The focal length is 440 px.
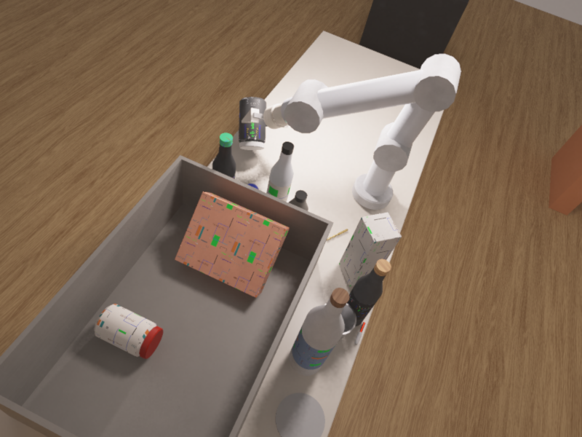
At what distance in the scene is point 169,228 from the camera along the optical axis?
1113mm

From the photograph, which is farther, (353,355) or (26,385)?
(353,355)

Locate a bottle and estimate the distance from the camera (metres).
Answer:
[368, 290], 0.919 metres

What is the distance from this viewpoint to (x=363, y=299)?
3.073ft

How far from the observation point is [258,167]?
1300 mm

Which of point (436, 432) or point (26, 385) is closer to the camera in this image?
point (26, 385)

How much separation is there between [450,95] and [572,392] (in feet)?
5.144

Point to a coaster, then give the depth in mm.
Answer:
[300, 416], 891 mm

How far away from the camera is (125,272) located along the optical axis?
1.007m

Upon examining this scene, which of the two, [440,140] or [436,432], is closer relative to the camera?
[436,432]

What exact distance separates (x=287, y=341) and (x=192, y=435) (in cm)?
27.2

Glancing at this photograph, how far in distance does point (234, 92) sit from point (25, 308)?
1630mm

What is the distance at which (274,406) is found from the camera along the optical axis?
35.41 inches

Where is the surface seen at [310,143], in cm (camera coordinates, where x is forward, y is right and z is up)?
(140.3, 6.2, 24.0)

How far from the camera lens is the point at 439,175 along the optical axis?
2510mm

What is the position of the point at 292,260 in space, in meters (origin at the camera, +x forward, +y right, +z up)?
(1.119, 0.005, -0.107)

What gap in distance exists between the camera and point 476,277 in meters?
2.110

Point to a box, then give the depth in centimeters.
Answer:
(231, 244), 99.4 centimeters

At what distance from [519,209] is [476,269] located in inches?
22.66

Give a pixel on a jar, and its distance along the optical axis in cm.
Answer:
(128,331), 86.6 cm

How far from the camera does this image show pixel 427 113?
1019mm
